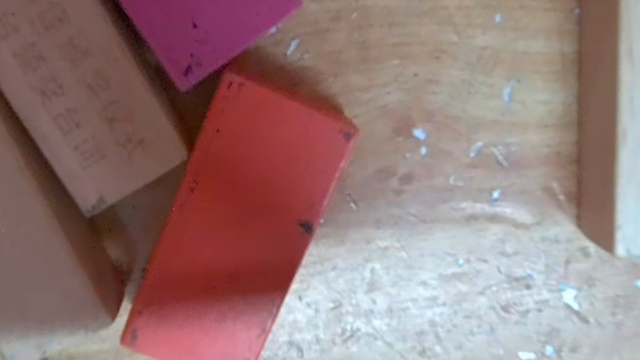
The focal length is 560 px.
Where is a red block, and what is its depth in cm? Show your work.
Pixel: (239, 228)
Endpoints: (174, 204), (305, 255)
Apparent span = sqrt((305 - 174)^2 + (255 - 204)^2) = 141 px
Physical span: about 2.9 cm
Depth = focal length * physical span / apparent span = 560 * 2.9 / 141 = 11.5 cm
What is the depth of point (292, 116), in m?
0.110
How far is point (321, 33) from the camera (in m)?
0.121
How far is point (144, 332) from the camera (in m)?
0.120
